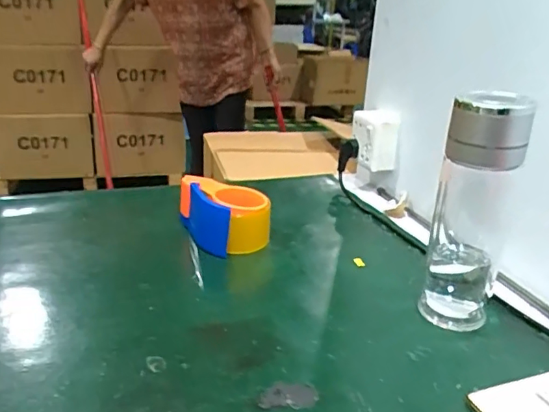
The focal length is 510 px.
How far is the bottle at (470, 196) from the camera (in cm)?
52.1
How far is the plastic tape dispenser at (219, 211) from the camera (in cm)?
73.1
